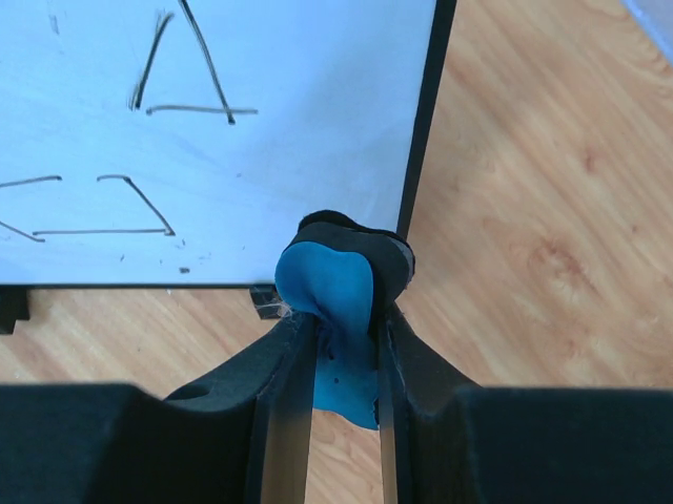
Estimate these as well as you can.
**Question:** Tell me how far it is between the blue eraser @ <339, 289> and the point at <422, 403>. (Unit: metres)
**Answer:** about 0.055 metres

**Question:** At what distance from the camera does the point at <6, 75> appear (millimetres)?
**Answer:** about 153 millimetres

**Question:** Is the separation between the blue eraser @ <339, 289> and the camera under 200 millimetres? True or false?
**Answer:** true

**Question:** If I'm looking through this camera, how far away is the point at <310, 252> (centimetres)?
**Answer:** about 12.1 centimetres

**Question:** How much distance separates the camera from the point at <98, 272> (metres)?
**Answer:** about 0.254 metres

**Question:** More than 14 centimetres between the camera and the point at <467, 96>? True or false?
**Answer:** true

